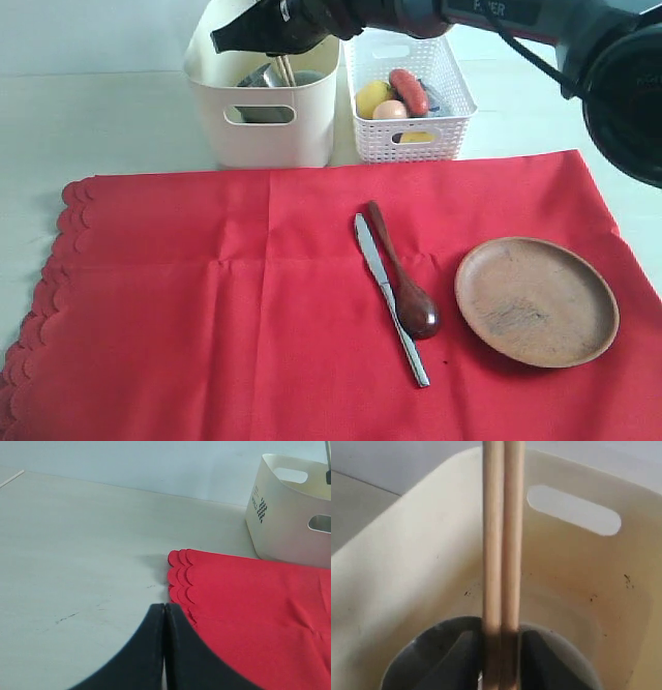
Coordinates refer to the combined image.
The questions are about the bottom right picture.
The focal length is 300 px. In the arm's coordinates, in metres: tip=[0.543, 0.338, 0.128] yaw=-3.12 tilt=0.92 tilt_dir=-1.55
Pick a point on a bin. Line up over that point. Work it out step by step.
Bin: at (646, 618)
Going straight down, the gripper lands at: (502, 653)
Gap right in the image ≈ 0.103 m
Gap up in the image ≈ 0.050 m
Image right, in the arm's axes = (cos(yaw), sin(yaw)) = (cos(-3.12), sin(-3.12)) = (-1.000, -0.022)
Image up, in the arm's axes = (-sin(yaw), cos(yaw)) = (0.022, -1.000)
Move = gap right × image right + gap up × image up = 0.103 × (-1.000, -0.022) + 0.050 × (0.022, -1.000) = (-0.102, -0.052) m
New position = tip + move = (0.543, 0.338) + (-0.102, -0.052) = (0.441, 0.286) m
Distance to move = √((-0.102)² + (-0.052)²) = 0.114 m
Lined up already (within 0.02 m)? 0.114 ≥ 0.02, so no
